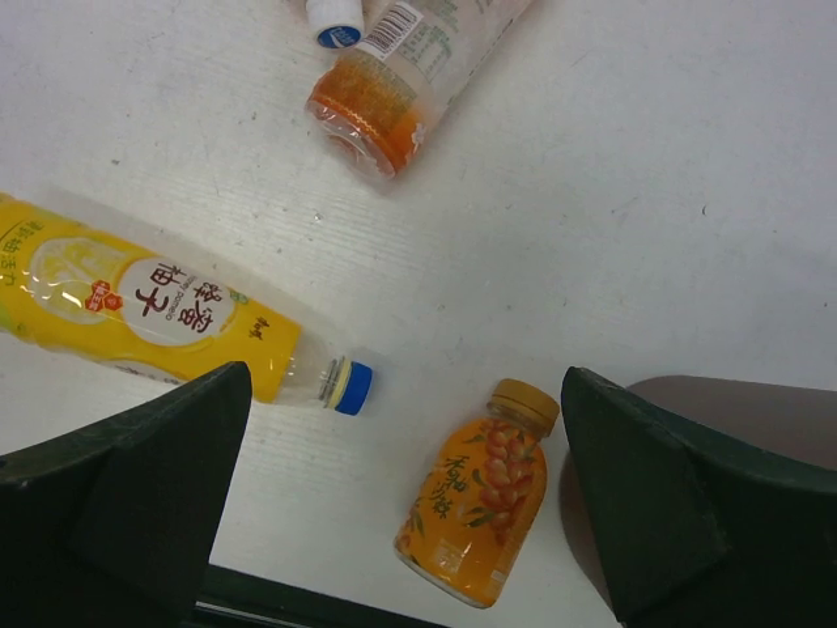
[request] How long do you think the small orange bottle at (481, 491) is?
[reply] roughly 11.6 cm
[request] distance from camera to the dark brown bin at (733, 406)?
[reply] roughly 25.0 cm
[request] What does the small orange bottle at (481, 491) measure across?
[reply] roughly 6.1 cm
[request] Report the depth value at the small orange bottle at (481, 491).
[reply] roughly 26.7 cm
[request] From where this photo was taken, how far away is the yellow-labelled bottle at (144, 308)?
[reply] roughly 25.1 cm
